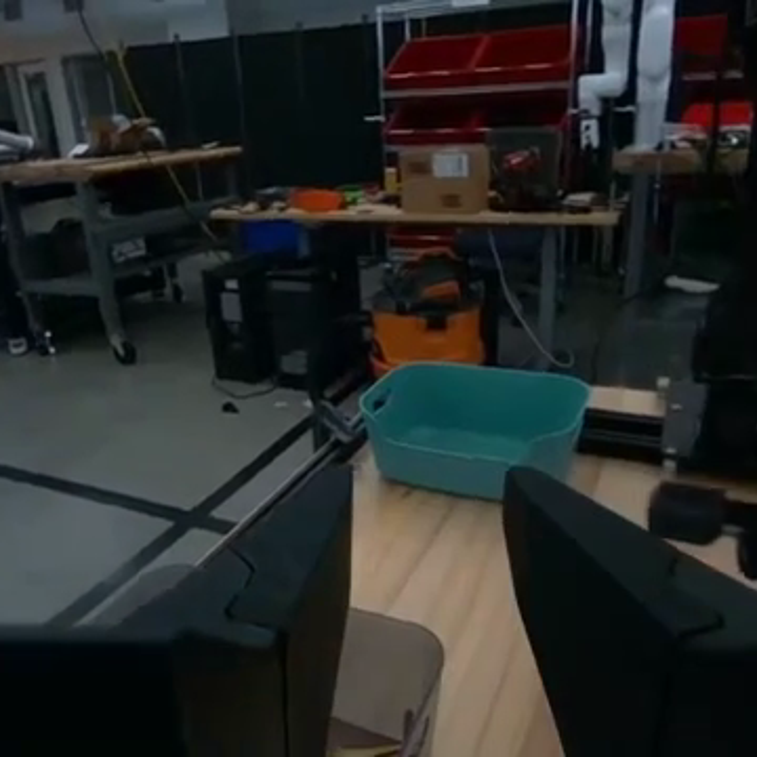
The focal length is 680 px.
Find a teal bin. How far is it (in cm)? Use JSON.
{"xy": [469, 427], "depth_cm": 74.3}
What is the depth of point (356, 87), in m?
3.927
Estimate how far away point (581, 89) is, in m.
2.269
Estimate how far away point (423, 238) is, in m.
3.347
